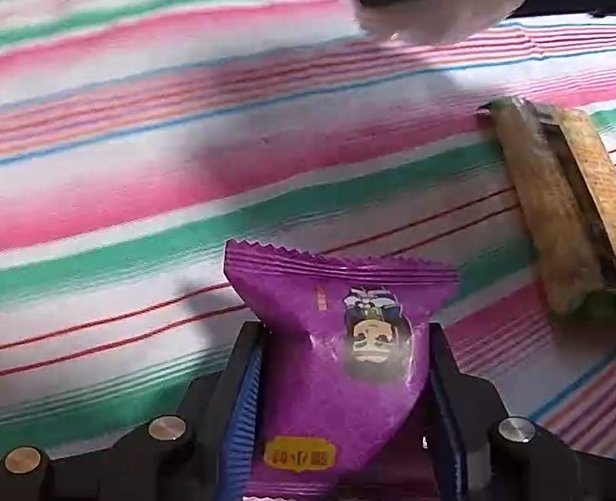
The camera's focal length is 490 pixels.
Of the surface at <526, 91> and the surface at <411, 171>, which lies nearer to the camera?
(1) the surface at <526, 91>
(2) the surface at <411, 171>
(2) the surface at <411, 171>
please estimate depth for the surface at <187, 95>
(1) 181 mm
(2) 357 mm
(1) 181 mm
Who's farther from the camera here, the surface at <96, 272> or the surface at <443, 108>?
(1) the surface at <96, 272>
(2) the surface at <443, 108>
(2) the surface at <443, 108>
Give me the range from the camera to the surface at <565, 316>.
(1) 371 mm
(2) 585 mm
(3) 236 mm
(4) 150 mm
(4) 150 mm
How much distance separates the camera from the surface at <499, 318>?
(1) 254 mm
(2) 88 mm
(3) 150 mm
(3) 150 mm
